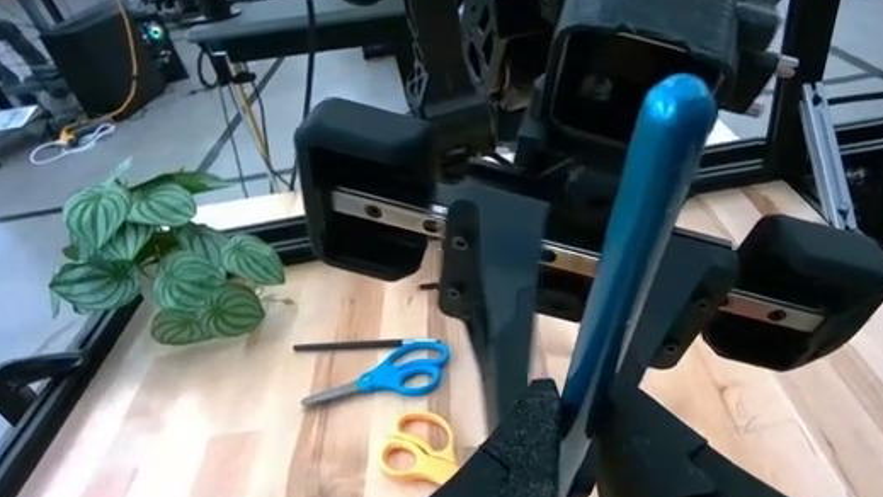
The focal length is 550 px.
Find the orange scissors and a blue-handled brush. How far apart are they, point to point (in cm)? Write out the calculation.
Orange scissors: at (432, 467), depth ≈ 38.0 cm
Blue-handled brush: at (677, 113), depth ≈ 6.1 cm
Gap across the image ≈ 15.5 cm
Depth gap = 38.0 - 6.1 = 31.9 cm
Straight-line distance = √(gap across the image² + depth gap²) = √(15.5² + 31.9²) = 35.5 cm
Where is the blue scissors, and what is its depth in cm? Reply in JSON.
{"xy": [390, 375], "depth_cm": 45.3}
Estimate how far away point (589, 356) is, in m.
0.089
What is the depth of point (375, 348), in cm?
48.9
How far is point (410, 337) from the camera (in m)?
0.494
